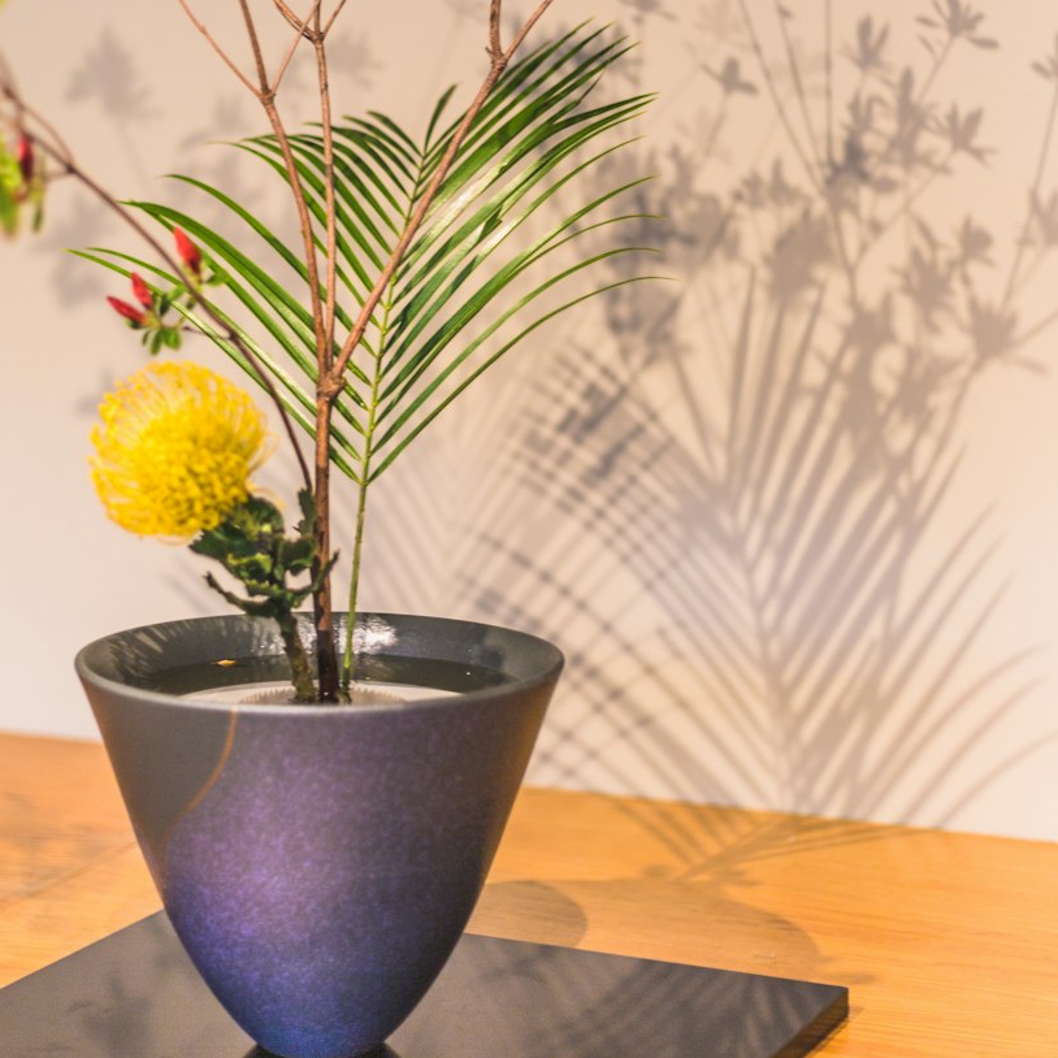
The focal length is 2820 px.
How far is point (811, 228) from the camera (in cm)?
177.6
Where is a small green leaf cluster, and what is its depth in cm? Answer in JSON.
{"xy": [269, 571], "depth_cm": 122.5}
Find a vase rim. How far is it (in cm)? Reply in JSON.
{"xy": [433, 702], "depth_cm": 120.1}
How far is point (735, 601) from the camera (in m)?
1.812
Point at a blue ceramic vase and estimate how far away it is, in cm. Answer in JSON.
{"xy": [319, 809], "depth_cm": 120.1}
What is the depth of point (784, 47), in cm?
177.5
